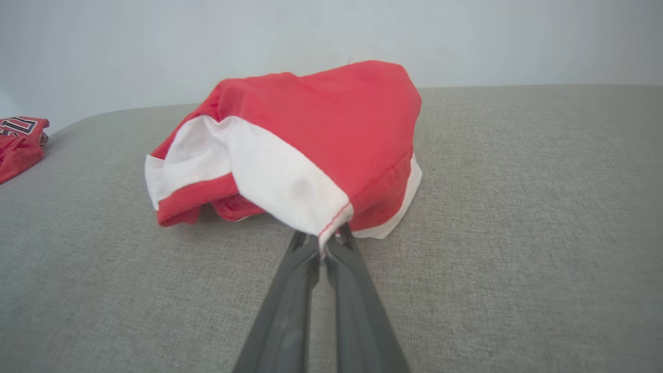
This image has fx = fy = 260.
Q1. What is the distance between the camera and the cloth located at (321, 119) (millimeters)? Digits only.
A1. 139

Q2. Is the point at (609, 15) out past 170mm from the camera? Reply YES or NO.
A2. YES

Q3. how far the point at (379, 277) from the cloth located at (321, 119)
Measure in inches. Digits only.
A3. 3.7

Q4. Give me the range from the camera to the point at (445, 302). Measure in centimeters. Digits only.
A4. 12.8

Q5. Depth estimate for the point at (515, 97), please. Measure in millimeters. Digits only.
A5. 273

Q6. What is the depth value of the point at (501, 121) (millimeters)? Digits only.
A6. 234

